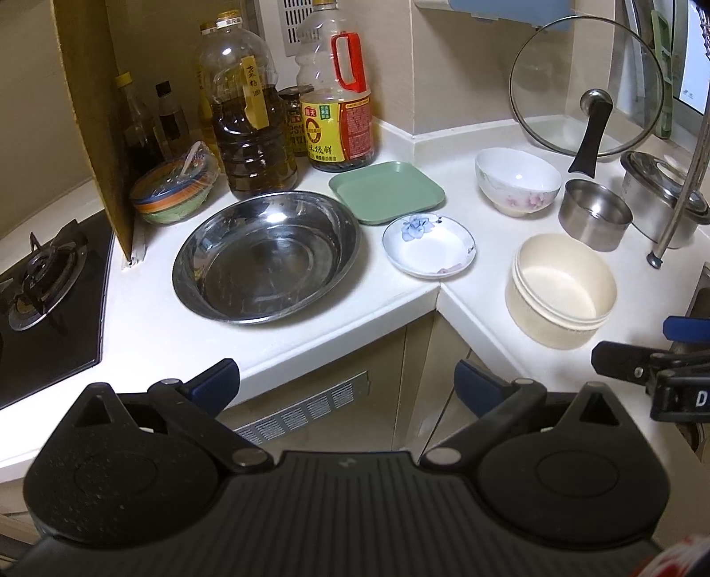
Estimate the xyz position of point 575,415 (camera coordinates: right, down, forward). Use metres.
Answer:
(0.058, 0.034, 0.064)

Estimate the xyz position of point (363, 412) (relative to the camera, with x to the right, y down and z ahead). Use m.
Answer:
(0.029, 0.218, 0.522)

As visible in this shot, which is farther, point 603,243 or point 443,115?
point 443,115

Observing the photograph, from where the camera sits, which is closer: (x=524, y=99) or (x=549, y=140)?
(x=524, y=99)

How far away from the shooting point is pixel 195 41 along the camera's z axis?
468 mm

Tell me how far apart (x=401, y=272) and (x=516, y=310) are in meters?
0.126

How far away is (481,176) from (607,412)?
374 mm

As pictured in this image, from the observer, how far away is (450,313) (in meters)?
0.329

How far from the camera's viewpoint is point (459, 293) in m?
0.320

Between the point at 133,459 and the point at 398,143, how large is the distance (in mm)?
528

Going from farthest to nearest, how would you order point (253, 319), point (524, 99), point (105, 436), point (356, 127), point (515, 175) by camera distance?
point (524, 99)
point (356, 127)
point (515, 175)
point (253, 319)
point (105, 436)

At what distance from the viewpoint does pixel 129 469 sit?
0.048 metres

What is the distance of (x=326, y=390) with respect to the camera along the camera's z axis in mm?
406

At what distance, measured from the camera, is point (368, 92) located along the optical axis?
17.47 inches

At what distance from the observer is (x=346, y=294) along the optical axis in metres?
0.334

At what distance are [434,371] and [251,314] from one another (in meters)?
0.301

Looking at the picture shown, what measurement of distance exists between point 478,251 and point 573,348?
0.157 metres

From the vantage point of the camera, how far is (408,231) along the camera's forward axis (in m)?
0.379

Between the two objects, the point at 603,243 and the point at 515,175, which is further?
the point at 515,175

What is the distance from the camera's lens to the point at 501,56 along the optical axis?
0.422 meters

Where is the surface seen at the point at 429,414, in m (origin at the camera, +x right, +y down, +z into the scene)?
(0.159, 0.253, 0.579)

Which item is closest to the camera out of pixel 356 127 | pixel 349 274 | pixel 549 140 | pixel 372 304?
pixel 372 304

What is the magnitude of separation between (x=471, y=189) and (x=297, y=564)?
1.632 feet
